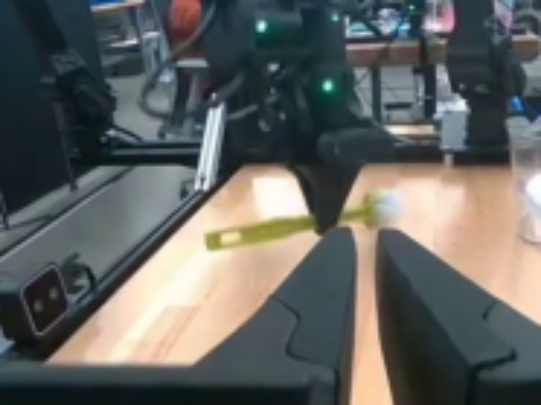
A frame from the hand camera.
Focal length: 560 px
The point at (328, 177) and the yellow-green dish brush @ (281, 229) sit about 13.0 cm from each other.
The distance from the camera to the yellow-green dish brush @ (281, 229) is 60.1 cm.
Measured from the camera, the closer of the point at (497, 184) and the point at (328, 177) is the point at (328, 177).
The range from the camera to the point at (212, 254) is 58.7 cm.
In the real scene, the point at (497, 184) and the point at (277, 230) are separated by 28.9 cm, point to point.
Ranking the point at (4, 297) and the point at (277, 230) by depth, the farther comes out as the point at (277, 230).
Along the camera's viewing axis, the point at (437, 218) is 60.6 cm out.
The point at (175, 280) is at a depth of 54.3 cm.
